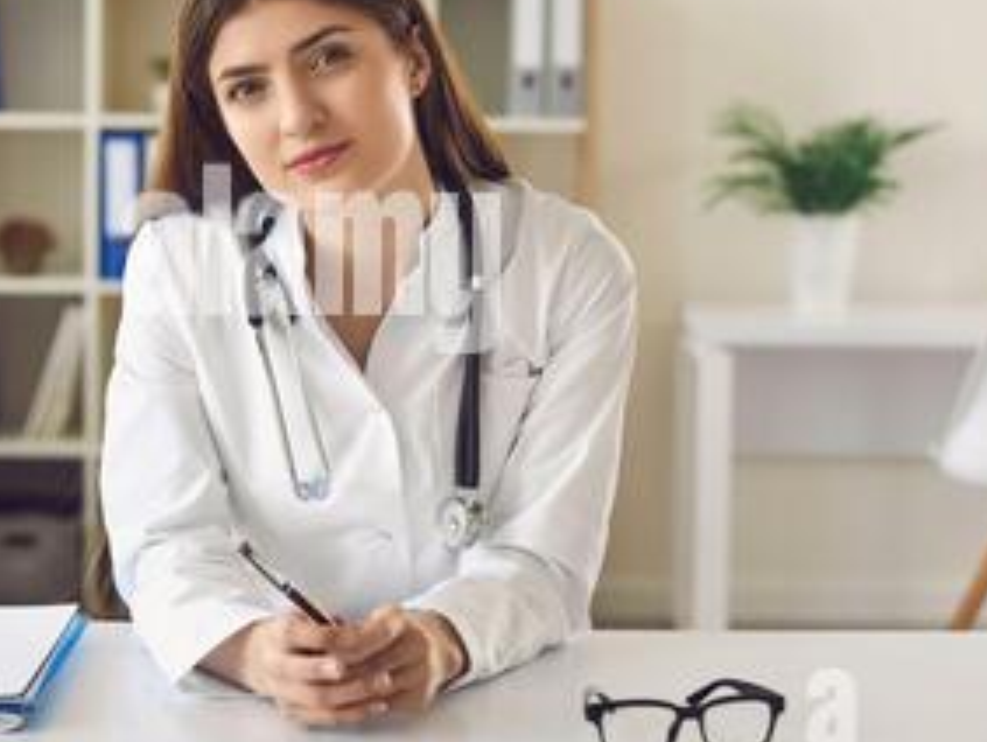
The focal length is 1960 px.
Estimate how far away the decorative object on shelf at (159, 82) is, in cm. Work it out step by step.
Edges: (160, 55), (160, 117)
Real size across the line of sight ≈ 13.8 cm
Apparent size = 117 − 55 = 62 px
Depth = focal length × real size ÷ apparent size = 1960 × 13.8 ÷ 62 = 436.3 cm
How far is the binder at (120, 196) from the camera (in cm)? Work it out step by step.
Edges: (124, 130), (117, 280)
Real size across the line of sight ≈ 32.0 cm
Apparent size = √((124 − 117)² + (280 − 130)²) = 150 px
Depth = focal length × real size ÷ apparent size = 1960 × 32.0 ÷ 150 = 418.1 cm
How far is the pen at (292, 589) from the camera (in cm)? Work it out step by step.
Edges: (239, 544), (328, 625)
Real size across the line of sight ≈ 8.2 cm
Apparent size = √((328 − 239)² + (625 − 544)²) = 120 px
Depth = focal length × real size ÷ apparent size = 1960 × 8.2 ÷ 120 = 133.9 cm
